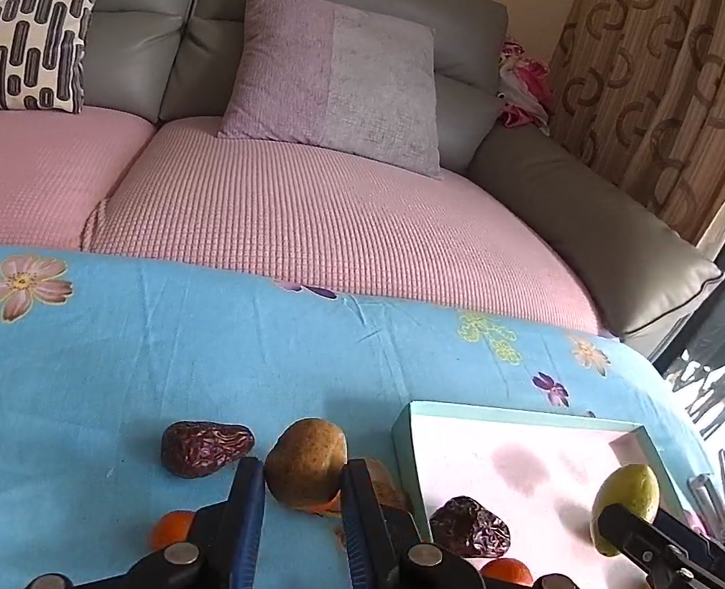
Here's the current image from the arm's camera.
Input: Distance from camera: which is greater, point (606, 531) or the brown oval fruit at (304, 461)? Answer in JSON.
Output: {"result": "point (606, 531)"}
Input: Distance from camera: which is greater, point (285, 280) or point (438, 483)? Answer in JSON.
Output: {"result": "point (285, 280)"}
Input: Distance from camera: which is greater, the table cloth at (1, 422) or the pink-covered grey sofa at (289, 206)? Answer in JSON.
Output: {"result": "pink-covered grey sofa"}
